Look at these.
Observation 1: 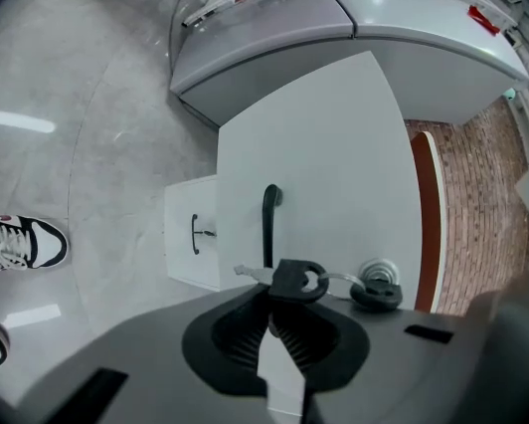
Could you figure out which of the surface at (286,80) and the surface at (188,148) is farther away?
The surface at (188,148)
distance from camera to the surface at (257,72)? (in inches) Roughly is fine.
Approx. 16in
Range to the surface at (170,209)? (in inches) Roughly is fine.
Approx. 19in
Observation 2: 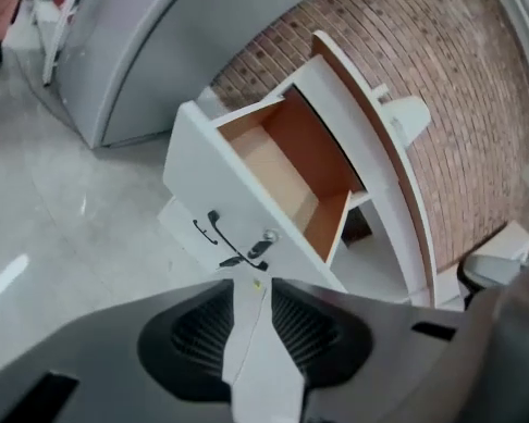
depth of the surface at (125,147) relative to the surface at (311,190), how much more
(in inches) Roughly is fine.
Approx. 4in
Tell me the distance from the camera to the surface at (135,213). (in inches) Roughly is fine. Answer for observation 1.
Approx. 15in
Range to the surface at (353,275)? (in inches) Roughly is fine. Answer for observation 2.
Approx. 29in
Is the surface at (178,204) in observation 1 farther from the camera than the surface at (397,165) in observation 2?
Yes
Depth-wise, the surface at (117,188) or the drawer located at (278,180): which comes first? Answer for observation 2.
The drawer located at (278,180)
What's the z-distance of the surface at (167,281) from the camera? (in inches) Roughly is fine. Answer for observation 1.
Approx. 18in
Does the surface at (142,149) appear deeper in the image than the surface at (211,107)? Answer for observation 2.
No
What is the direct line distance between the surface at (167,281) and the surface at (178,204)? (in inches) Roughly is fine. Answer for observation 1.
Approx. 11in
